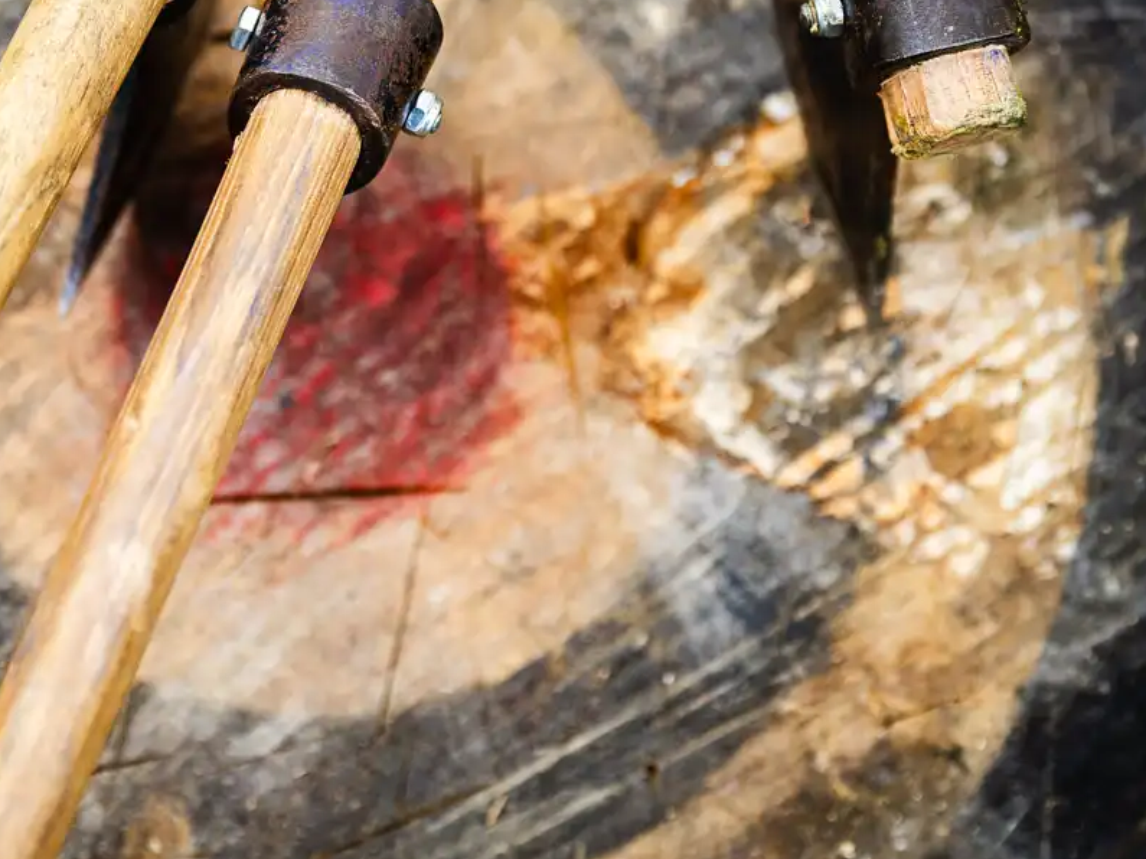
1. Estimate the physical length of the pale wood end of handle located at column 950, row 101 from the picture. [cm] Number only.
3.0
